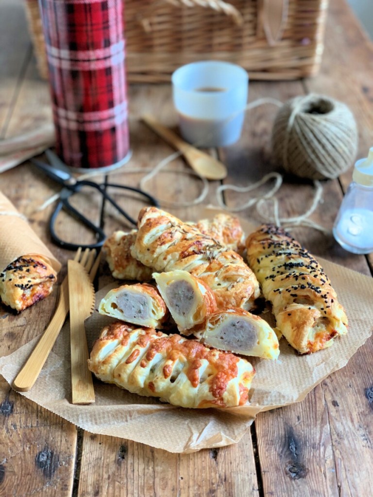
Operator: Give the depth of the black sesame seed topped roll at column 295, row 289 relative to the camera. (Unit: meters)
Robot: 0.621m
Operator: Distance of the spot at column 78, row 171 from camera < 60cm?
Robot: Nope
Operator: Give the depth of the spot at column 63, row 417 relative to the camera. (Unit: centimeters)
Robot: 56.5cm
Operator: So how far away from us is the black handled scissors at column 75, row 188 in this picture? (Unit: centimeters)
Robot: 80.8cm
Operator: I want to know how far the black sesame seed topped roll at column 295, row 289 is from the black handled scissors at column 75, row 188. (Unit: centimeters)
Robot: 29.2cm
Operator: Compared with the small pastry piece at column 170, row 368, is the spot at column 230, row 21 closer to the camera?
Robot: Nope
